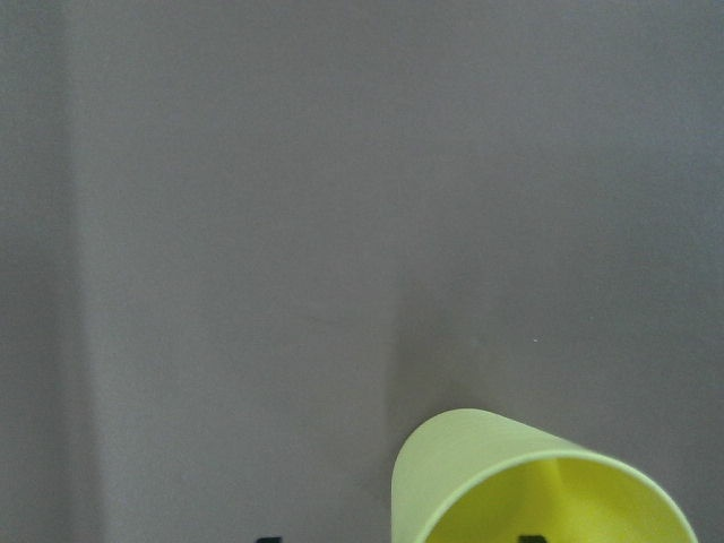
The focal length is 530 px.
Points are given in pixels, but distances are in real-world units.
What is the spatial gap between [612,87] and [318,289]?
143 mm

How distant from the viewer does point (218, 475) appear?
7.79 inches

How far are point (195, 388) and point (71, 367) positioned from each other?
0.149 feet

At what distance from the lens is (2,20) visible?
19.2 centimetres

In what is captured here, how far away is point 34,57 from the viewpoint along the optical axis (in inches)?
7.59

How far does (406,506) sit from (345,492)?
0.042 meters

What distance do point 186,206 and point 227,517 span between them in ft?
0.387

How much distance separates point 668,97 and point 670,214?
47 millimetres

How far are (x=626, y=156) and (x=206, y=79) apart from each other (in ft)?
0.548

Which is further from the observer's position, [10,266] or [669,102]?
[669,102]

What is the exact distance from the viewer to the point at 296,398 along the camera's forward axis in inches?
7.88

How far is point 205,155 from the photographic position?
7.79 inches

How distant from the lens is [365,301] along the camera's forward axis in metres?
0.202

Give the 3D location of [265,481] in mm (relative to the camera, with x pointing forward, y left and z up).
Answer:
(199, 37, -78)

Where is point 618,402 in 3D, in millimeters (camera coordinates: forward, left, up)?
(210, -102, -51)

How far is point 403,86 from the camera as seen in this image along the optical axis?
0.204 metres

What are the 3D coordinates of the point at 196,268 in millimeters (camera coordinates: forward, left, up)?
(197, 62, 2)

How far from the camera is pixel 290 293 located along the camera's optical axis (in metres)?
0.200

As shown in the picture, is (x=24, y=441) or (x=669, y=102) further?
(x=669, y=102)

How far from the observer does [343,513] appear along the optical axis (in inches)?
7.93
